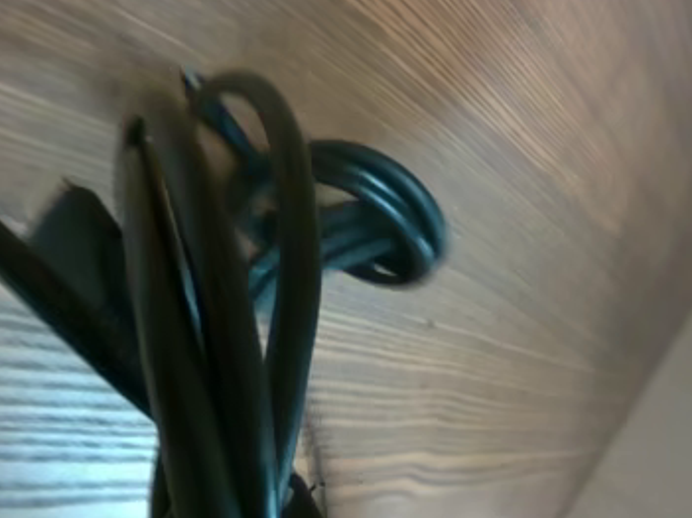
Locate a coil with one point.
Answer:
[385,219]

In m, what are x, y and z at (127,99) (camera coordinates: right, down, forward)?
(-0.073, -0.054, 0.207)

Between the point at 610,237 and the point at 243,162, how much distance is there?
0.430 meters

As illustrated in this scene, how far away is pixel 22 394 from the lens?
22.3 cm

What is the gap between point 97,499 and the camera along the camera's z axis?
0.273m

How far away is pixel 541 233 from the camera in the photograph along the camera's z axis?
18.91 inches

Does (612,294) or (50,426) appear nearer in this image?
(50,426)

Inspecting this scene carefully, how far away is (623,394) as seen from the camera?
857 millimetres

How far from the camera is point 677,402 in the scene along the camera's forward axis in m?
0.897

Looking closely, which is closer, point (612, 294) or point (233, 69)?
point (233, 69)

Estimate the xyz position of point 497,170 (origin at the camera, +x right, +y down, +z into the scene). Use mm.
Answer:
(88, -52, 398)

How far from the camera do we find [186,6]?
0.690 ft

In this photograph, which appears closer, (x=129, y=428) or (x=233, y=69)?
(x=233, y=69)

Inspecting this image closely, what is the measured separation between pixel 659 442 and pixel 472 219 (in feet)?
2.145

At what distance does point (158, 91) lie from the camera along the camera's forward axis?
21.5cm

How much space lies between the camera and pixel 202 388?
0.063 metres

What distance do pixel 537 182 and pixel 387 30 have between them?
197 millimetres

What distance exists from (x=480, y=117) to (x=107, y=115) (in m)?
0.220

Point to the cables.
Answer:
(231, 320)
